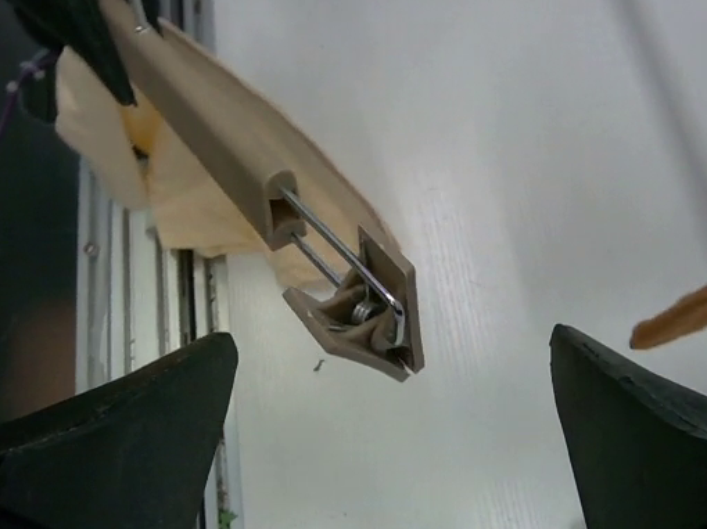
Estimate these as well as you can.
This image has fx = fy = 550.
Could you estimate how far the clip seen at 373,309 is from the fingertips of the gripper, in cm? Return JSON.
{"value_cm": 1.5}

